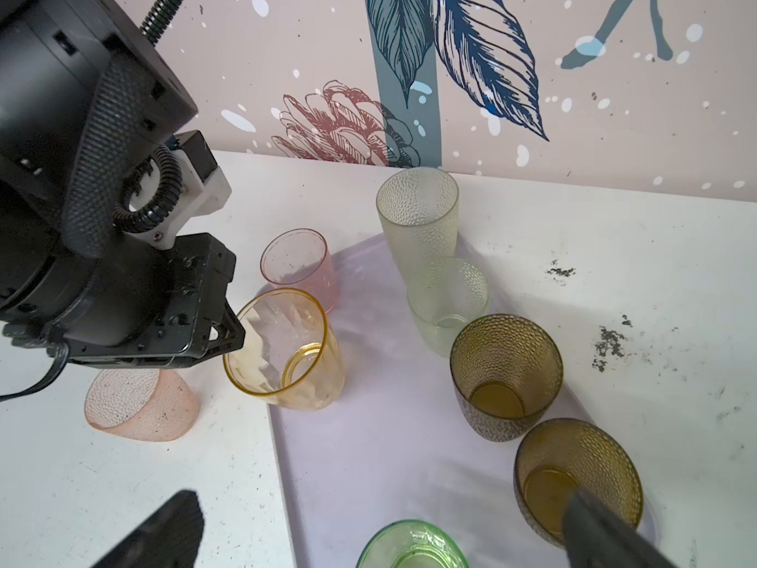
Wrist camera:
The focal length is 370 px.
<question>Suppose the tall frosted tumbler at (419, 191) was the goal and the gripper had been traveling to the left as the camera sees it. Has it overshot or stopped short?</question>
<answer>Overshot</answer>
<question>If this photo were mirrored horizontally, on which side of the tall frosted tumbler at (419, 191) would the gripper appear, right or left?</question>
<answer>Right</answer>
